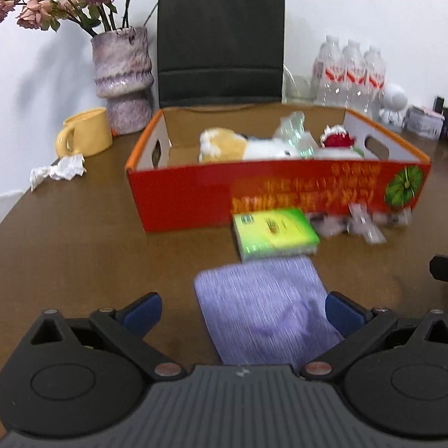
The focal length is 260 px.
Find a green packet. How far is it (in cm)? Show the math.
Position in the image: (282, 232)
Opposite edges: (236, 237), (313, 229)
Apparent span = √((313 - 236)² + (237 - 229)²) = 77 px
Physical span ≈ 6.7 cm
Distance = focal length · physical span / apparent span = 260 · 6.7 / 77 = 22.6 cm
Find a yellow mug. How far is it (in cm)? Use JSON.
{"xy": [85, 134], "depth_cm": 38.8}
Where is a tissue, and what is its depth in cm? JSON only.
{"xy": [68, 167], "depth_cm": 34.8}
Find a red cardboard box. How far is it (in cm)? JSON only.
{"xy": [177, 192], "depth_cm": 21.6}
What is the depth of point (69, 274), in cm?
20.1
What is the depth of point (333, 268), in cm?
21.3
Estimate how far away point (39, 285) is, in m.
0.187
